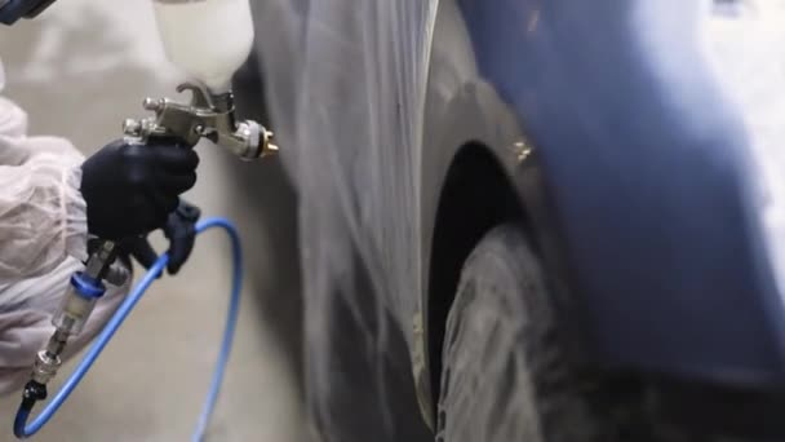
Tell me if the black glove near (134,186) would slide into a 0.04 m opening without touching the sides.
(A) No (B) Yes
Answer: (A) No
